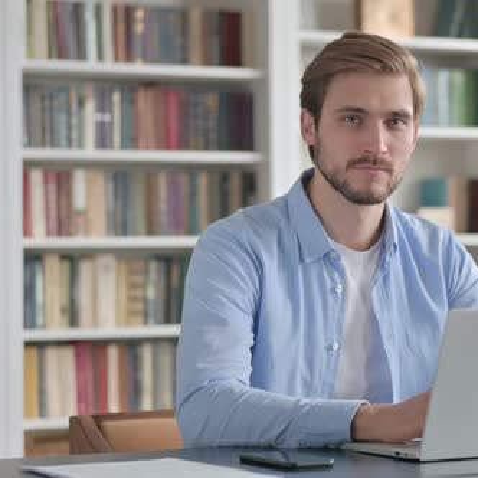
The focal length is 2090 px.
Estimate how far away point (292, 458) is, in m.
2.646
